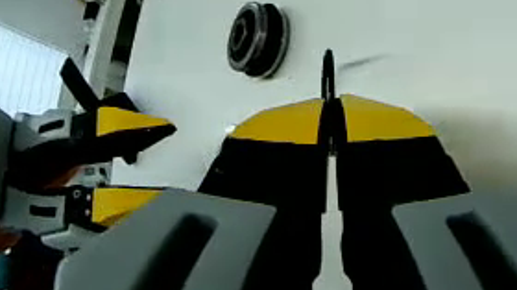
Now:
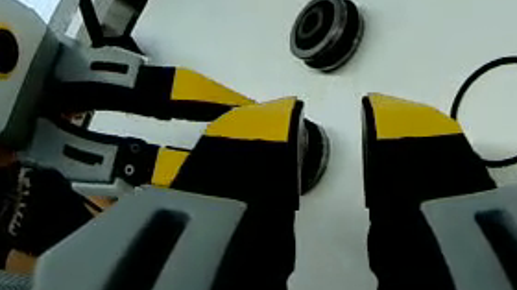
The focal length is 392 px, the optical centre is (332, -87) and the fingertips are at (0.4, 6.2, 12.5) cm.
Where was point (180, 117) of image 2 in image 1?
[120, 154]
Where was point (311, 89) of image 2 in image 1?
[259, 97]
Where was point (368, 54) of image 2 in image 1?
[296, 52]
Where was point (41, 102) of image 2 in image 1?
[8, 173]
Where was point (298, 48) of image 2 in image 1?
[233, 61]
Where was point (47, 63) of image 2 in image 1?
[5, 137]
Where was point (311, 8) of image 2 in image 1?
[237, 20]
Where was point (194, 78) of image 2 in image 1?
[114, 112]
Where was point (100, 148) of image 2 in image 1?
[54, 201]
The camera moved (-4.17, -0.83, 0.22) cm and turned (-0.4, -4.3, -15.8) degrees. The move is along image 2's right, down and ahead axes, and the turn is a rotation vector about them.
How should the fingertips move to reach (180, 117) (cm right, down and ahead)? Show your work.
In image 1: (120, 154)
Lens distortion: too large to triangulate
Depth ≈ 17.4 cm
Right of the camera ≈ -8.0 cm
Down from the camera ≈ 10.7 cm
Offset = (right, down, depth) - fingertips = (-8.0, 10.7, 17.4) - (0.4, 6.2, 12.5) = (-8.4, 4.5, 4.9) cm
Would closing now pinch that exact spot? no
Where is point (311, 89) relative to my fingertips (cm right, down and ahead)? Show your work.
In image 1: (259, 97)
Lens distortion: too large to triangulate
Depth ≈ 20.8 cm
Right of the camera ≈ -1.2 cm
Down from the camera ≈ 10.1 cm
Offset = (right, down, depth) - fingertips = (-1.2, 10.1, 20.8) - (0.4, 6.2, 12.5) = (-1.6, 3.9, 8.3) cm
Would closing now pinch that exact spot? no
